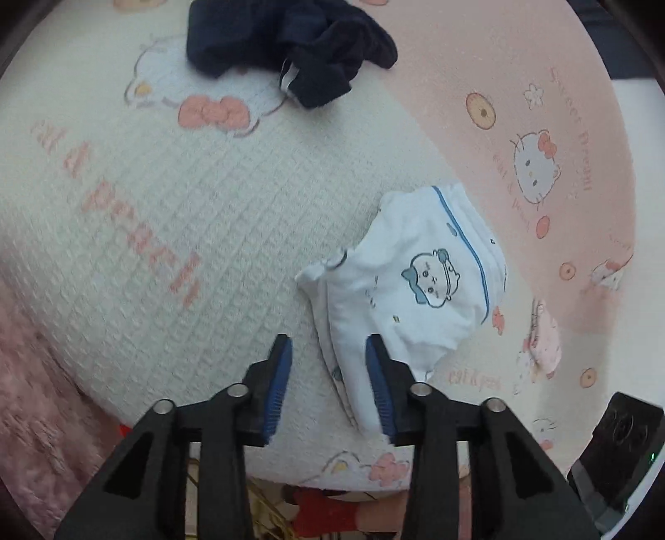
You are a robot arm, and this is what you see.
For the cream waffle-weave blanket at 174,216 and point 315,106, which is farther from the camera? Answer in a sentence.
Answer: Of the cream waffle-weave blanket at 174,216 and point 315,106, the camera is farther from point 315,106.
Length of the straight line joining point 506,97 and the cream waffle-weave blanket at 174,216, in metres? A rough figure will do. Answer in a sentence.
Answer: The straight-line distance between point 506,97 and the cream waffle-weave blanket at 174,216 is 0.50 metres.
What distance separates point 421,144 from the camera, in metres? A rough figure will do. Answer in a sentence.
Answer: Point 421,144 lies at roughly 0.24 metres from the camera.
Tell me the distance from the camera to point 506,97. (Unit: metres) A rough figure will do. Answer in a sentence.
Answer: The distance between the camera and point 506,97 comes out to 0.27 metres.
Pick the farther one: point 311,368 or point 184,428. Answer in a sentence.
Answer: From the camera's viewpoint, the farther of point 311,368 and point 184,428 is point 311,368.
